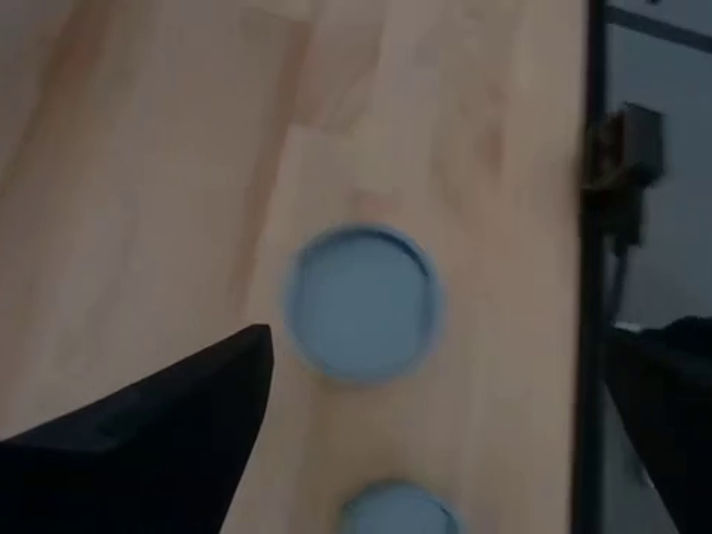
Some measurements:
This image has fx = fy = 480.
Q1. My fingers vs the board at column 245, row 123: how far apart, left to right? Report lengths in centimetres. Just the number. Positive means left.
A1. 10.8

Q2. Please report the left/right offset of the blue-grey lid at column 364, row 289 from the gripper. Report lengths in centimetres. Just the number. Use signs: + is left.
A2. 2.8

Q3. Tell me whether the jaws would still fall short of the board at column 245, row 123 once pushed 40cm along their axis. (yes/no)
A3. no

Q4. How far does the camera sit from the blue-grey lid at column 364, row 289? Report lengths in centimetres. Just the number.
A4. 20.1

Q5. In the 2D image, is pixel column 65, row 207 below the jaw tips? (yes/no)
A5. no

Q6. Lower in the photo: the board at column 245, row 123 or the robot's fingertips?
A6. the robot's fingertips

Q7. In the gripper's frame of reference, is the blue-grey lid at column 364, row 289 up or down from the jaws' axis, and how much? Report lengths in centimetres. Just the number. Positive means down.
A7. 2.0

